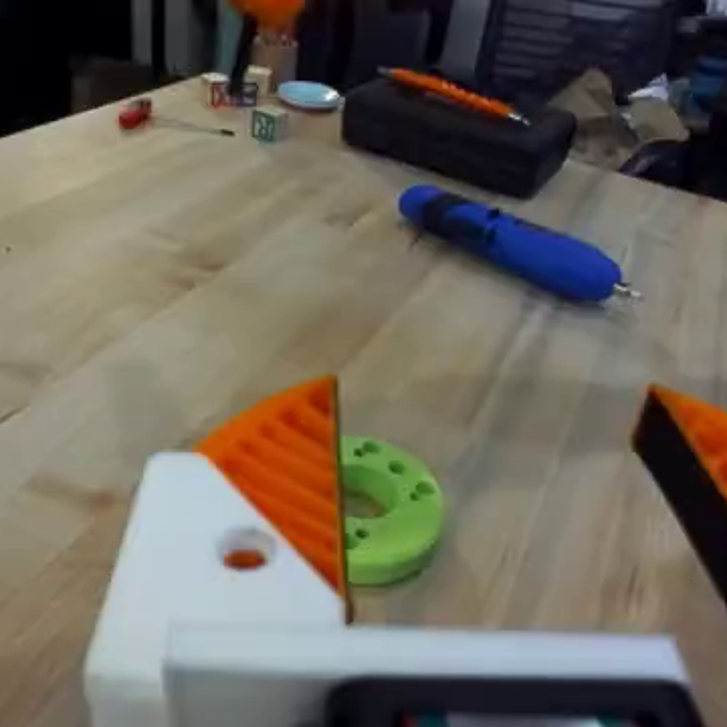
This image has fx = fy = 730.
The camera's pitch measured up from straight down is 55 deg.
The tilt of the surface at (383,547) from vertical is 86 deg.
